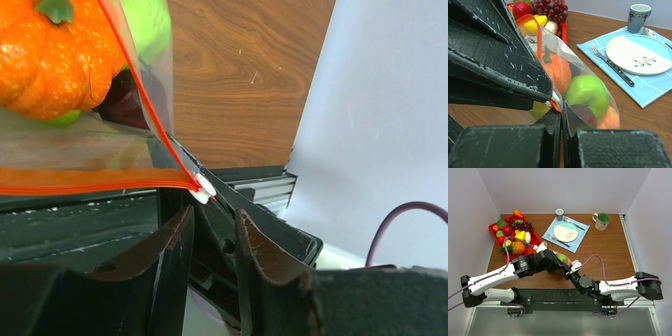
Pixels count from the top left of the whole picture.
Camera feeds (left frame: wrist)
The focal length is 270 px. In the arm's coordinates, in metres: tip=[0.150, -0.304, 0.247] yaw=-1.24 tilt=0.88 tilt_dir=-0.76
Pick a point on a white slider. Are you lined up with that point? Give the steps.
White slider: pixel (206, 187)
Where the gripper would land if it went straight down: (59, 123)
Error right in the image ~ 0.013 m
Error up in the image ~ 0.003 m
Image right, in the arm's axes = (cos(yaw), sin(yaw)) = (cos(-1.24), sin(-1.24)) = (0.325, -0.946)
Image up, in the arm's axes = (-sin(yaw), cos(yaw)) = (0.946, 0.325)
Move = error right * image right + error up * image up = 0.013 * (0.325, -0.946) + 0.003 * (0.946, 0.325) = (0.007, -0.011) m
New position = tip + move = (0.150, -0.304) + (0.007, -0.011) = (0.157, -0.315) m
Length of the move = sqrt(0.007**2 + (-0.011)**2) = 0.013 m
Lined up (within 0.02 m)? 0.013 < 0.02, so yes
